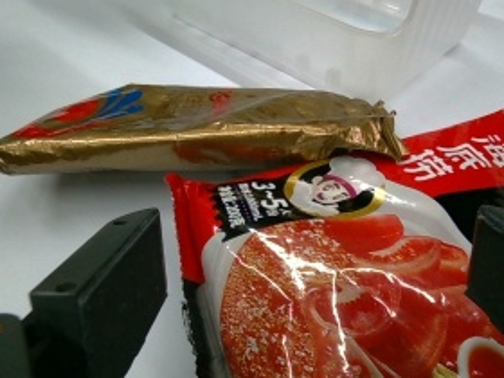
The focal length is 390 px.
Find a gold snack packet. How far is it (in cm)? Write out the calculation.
Location: (157, 128)
Edges: (7, 136), (393, 115)
Size in pixels = sqrt((393 - 7)^2 + (136 - 115)^2) = 387 px
Real size: about 17.2 cm
Depth = focal length * real size / size in pixels = 390 * 17.2 / 387 = 17.3 cm
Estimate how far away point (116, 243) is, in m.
0.077
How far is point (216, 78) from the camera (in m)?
0.271
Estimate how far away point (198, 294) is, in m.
0.130
